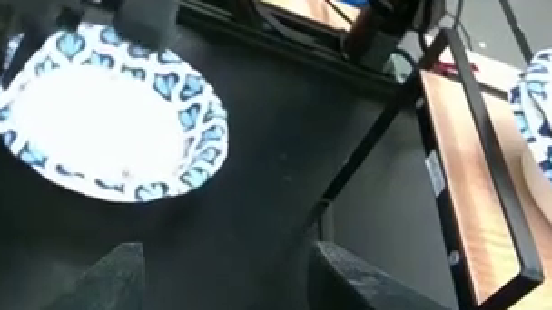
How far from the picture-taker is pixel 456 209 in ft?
1.07

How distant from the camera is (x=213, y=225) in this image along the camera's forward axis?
0.45 metres

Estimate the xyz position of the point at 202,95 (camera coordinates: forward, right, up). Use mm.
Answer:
(507, -64, 51)

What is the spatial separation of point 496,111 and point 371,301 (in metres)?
0.36

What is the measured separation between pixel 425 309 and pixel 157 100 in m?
0.45

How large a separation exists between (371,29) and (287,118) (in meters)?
0.15

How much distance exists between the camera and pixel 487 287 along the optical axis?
289mm

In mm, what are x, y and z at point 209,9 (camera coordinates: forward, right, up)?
(650, -74, 159)

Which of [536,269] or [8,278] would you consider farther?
[8,278]

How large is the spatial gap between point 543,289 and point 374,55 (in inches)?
16.15

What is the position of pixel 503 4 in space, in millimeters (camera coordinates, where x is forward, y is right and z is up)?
(3661, 1289, 865)

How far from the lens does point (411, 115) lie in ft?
2.24

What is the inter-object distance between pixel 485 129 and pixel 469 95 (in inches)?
1.19

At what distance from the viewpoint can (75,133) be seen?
0.46 m

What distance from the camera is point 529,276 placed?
259 mm

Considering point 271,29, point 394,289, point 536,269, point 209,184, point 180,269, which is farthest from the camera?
point 271,29

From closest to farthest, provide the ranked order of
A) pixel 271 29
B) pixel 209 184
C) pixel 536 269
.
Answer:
pixel 536 269, pixel 209 184, pixel 271 29

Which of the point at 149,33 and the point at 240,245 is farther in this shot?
the point at 240,245

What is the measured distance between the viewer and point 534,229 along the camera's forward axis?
1.101 ft

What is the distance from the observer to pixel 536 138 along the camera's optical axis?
12.64 inches

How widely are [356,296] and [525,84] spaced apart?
29.1 cm

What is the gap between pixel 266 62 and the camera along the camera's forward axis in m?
0.64
